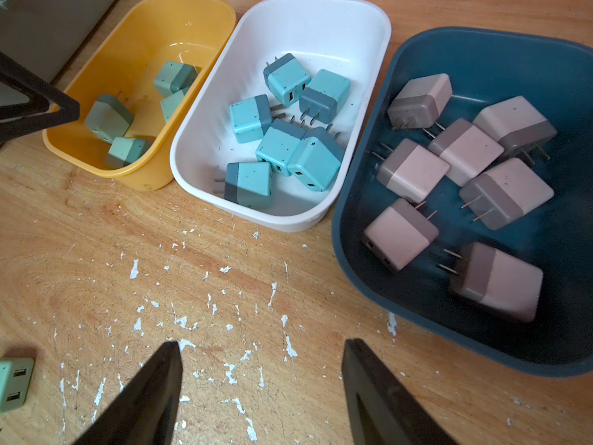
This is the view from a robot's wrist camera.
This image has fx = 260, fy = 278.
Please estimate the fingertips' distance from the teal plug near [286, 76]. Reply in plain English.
Distance from the fingertips to the teal plug near [286, 76]: 28.4 cm.
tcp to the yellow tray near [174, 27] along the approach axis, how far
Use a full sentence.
The along-axis distance from the fingertips to the yellow tray near [174, 27] works out to 39.0 cm.
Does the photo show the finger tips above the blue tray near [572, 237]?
No.
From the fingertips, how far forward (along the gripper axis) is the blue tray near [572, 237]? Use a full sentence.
To be level with the blue tray near [572, 237], the gripper must still advance 9.4 cm.
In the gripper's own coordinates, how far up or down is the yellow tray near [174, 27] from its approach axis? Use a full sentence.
The TCP, moving up or down in the tool frame to center on the yellow tray near [174, 27], needs to go 13.3 cm up.
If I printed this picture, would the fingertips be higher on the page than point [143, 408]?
Yes.
